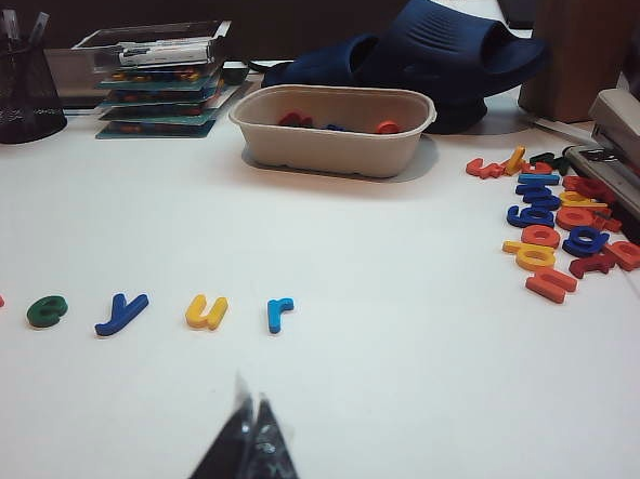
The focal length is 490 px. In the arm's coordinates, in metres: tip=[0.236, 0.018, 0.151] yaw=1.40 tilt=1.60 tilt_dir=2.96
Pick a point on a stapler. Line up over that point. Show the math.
Stapler: at (612, 162)
Spot straight below the gripper: below the picture
Offset right in the picture: about 0.259 m
Offset up in the picture: about 0.323 m
Picture right, in the arm's axes = (cos(yaw), sin(yaw)) = (cos(1.40), sin(1.40)) = (0.170, 0.985)
Picture up, in the arm's axes = (-sin(yaw), cos(yaw)) = (-0.985, 0.170)
Move = offset right * picture right + offset up * picture up = 0.259 * (0.170, 0.985) + 0.323 * (-0.985, 0.170) = (-0.274, 0.310) m
New position = tip + move = (0.236, 0.018) + (-0.274, 0.310) = (-0.038, 0.328) m
Distance to move = sqrt((-0.274)^2 + 0.310^2) = 0.414 m
Already lined up (within 0.02 m)? 0.414 >= 0.02, so no
